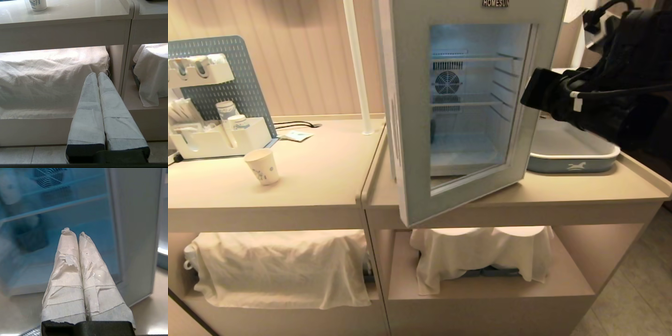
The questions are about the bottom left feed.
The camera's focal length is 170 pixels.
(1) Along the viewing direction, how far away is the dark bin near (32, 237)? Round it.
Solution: about 50 centimetres
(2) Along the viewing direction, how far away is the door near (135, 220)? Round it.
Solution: about 26 centimetres
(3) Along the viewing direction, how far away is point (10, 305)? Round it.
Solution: about 46 centimetres
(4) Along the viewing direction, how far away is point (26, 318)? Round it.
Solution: about 42 centimetres
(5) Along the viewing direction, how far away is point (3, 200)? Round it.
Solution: about 44 centimetres
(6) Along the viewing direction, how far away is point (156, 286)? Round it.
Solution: about 42 centimetres
